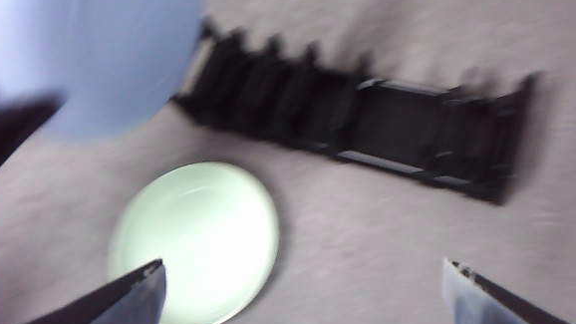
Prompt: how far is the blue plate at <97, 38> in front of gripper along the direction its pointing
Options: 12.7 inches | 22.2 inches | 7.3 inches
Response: 7.3 inches

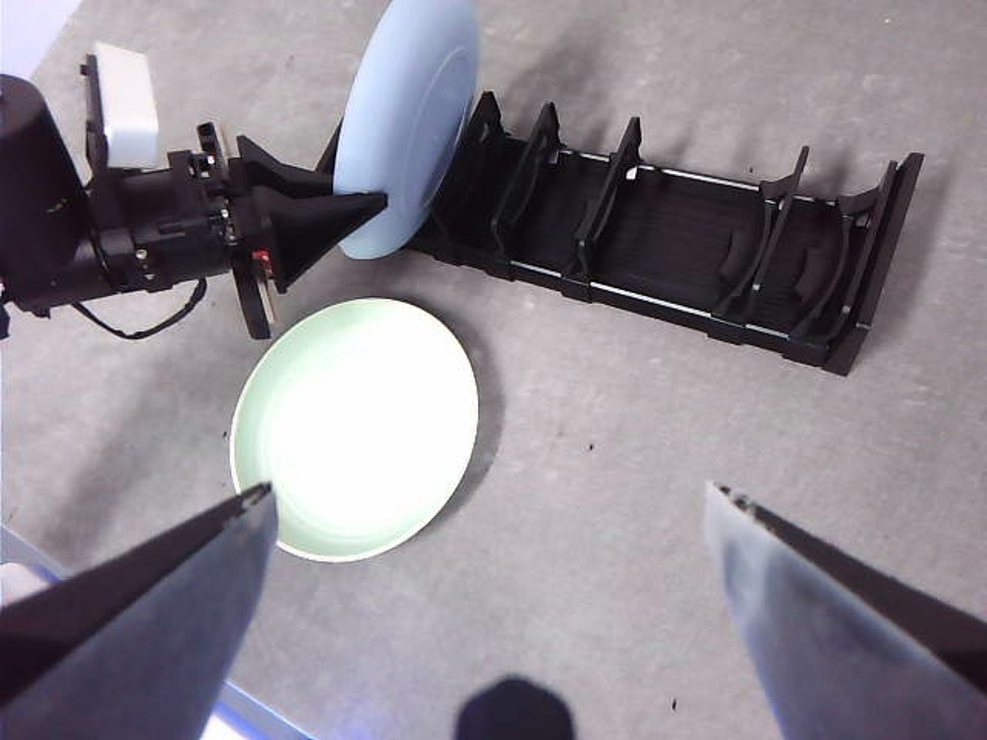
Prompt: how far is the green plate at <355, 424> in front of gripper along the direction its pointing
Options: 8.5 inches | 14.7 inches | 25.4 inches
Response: 14.7 inches

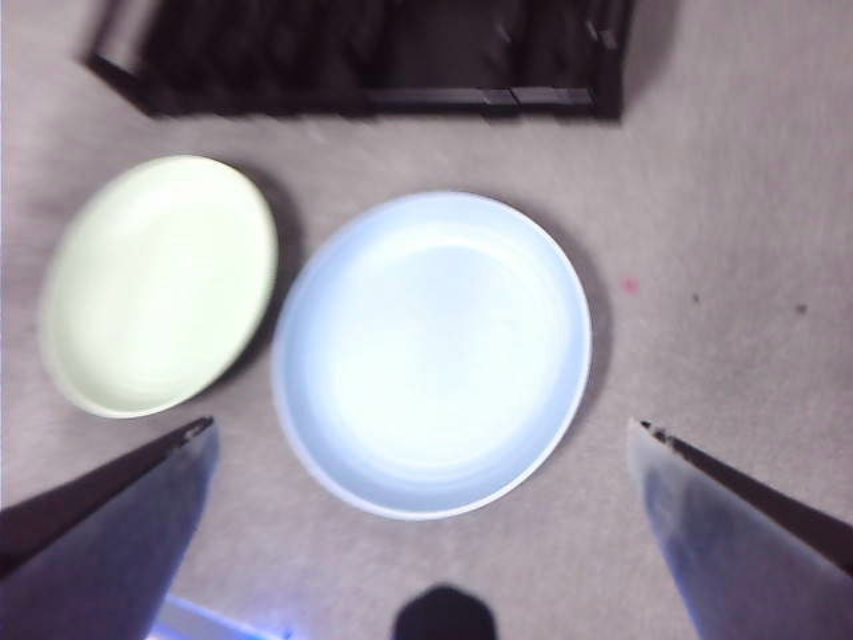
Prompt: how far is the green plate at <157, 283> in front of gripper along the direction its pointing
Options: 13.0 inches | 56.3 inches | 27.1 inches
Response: 13.0 inches

